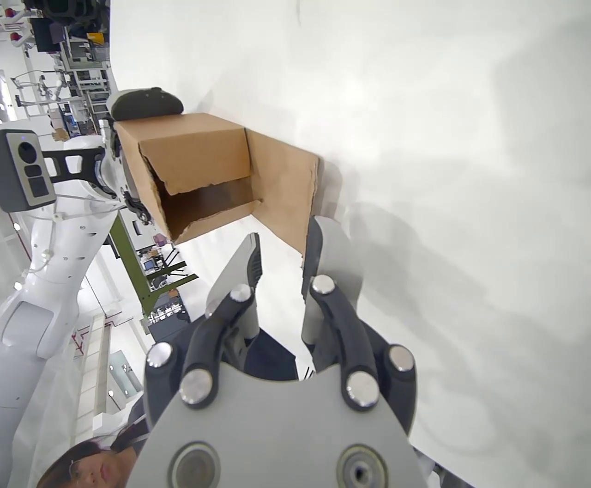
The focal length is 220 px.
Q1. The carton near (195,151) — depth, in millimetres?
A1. 152 mm, roughly.

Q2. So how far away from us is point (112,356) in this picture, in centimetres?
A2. Roughly 509.7 cm.

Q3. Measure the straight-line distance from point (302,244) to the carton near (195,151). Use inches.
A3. About 3.9 in.

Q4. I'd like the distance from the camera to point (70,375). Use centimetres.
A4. 465.5 cm or so.

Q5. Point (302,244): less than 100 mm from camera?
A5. no

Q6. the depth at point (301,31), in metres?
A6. It's roughly 0.099 m from the lens.

